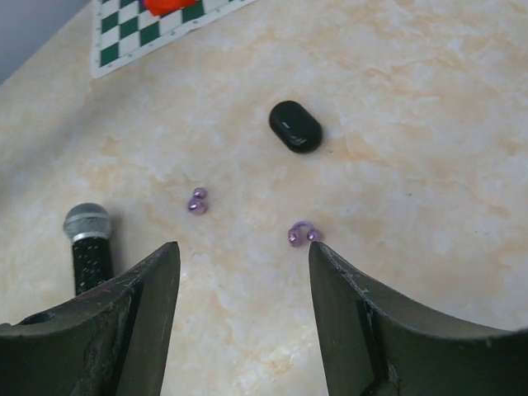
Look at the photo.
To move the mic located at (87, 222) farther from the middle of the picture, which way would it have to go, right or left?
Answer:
Left
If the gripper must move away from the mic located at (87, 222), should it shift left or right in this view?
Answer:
Right
